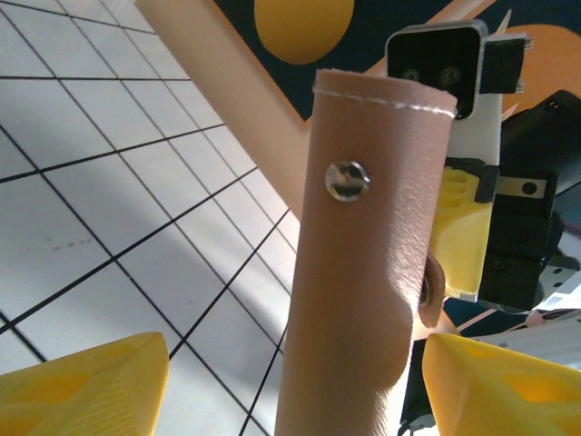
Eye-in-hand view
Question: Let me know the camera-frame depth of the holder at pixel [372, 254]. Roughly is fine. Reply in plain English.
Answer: From where the picture was taken, the holder at pixel [372, 254] is about 8 centimetres away.

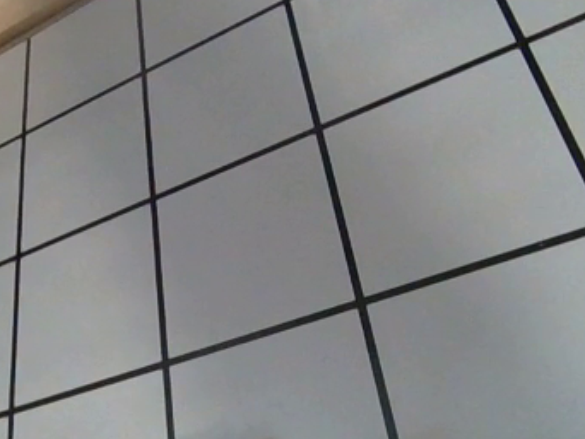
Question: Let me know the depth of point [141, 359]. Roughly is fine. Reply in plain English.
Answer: From where the picture was taken, point [141, 359] is about 33 centimetres away.

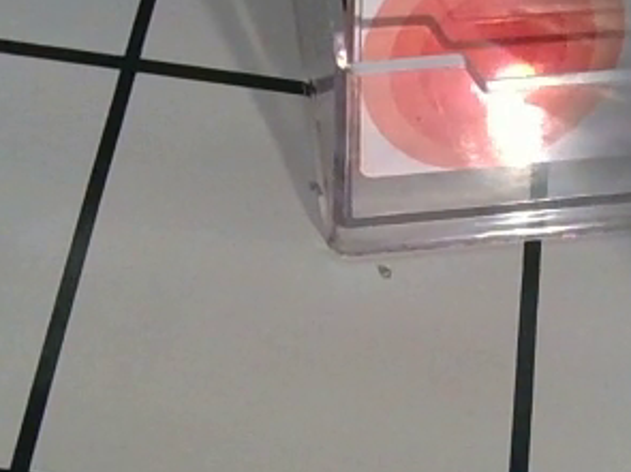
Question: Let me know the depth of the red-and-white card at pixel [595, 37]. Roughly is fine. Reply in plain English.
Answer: From where the picture was taken, the red-and-white card at pixel [595, 37] is about 17 centimetres away.

